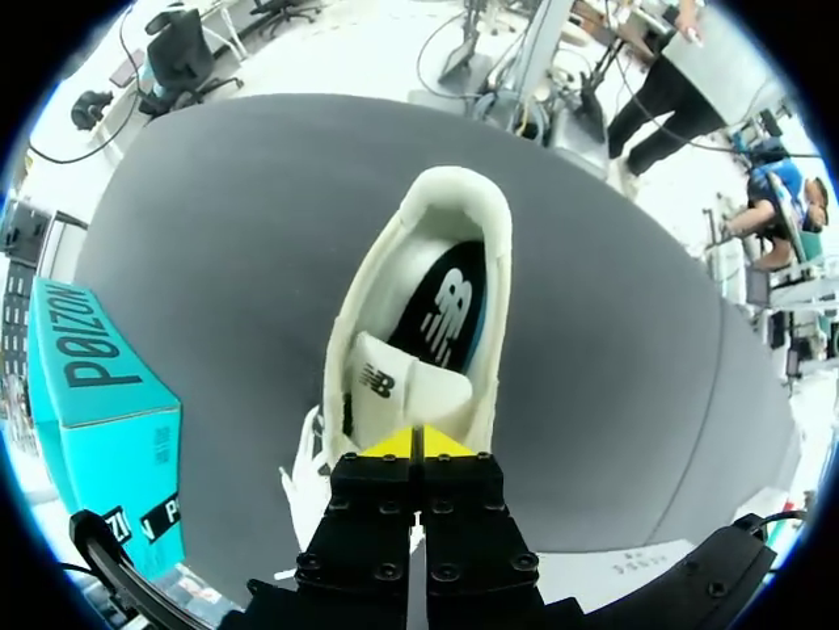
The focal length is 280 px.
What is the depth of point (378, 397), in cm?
12.7
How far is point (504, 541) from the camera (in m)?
0.054
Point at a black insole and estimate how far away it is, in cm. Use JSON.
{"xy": [455, 288], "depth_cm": 14.2}
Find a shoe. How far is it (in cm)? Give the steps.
Position in the image: (421, 322)
Edges: (331, 339), (495, 399)
Apparent span = √((495 - 331)² + (399 - 339)²) = 175 px
Real span ≈ 8.5 cm
Depth = focal length × real span / apparent span = 280 × 8.5 / 175 = 13.6 cm
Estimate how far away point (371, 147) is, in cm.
22.6
